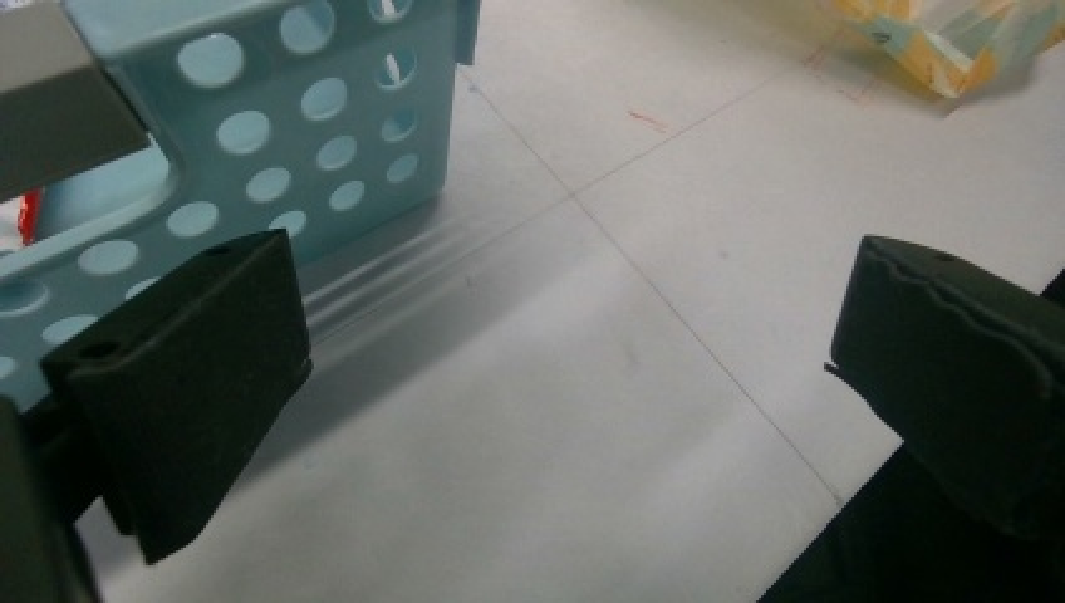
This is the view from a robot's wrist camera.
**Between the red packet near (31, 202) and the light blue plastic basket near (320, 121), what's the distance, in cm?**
8.1

